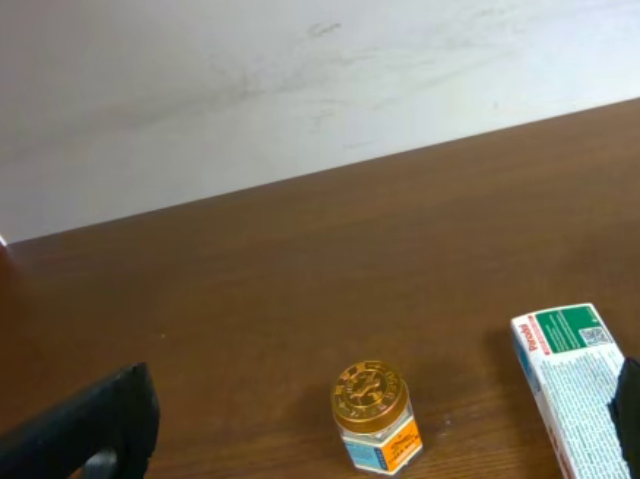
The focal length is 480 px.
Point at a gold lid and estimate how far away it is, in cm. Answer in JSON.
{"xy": [370, 392], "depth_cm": 24.0}
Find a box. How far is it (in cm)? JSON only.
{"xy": [572, 359], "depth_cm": 25.8}
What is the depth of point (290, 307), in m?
0.404
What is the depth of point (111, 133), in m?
0.605
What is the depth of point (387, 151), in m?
0.637
